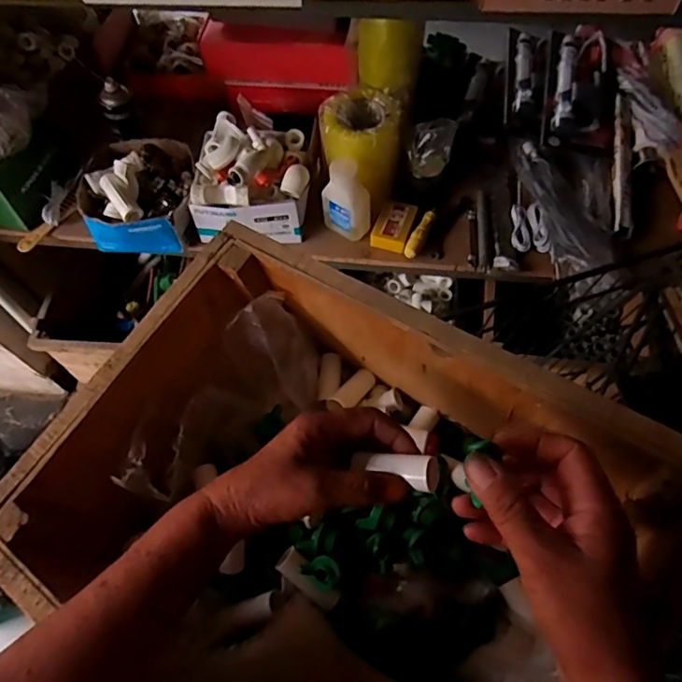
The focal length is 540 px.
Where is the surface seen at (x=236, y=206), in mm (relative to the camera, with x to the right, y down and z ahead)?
(-183, -235, 947)

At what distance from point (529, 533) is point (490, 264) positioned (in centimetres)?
77.8

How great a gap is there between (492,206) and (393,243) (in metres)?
0.22

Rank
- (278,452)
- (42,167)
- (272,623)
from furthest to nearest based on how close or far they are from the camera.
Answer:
1. (42,167)
2. (272,623)
3. (278,452)

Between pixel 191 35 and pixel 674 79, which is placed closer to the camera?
pixel 674 79

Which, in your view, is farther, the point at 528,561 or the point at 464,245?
the point at 464,245

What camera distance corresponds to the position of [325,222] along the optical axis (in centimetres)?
103.2

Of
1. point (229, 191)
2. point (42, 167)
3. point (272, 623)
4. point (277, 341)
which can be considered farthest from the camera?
point (42, 167)

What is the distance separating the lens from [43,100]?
105.3 centimetres

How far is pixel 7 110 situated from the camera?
3.179ft

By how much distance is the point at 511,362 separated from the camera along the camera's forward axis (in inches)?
14.17

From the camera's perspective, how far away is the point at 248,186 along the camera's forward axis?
0.94 metres

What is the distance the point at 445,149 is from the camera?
989 mm

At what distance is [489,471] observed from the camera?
28.3 cm

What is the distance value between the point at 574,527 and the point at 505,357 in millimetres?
126

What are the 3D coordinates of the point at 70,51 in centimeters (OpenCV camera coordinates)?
(-54.7, -58.5, 109.3)

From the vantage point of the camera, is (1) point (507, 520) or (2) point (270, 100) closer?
(1) point (507, 520)

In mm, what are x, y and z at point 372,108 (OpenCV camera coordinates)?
(56, -418, 972)

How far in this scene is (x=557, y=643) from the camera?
0.24m

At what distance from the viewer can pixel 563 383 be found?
0.35 metres

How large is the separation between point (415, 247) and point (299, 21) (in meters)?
0.53

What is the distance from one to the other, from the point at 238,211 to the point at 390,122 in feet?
1.02

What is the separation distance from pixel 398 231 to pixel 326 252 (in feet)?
0.47
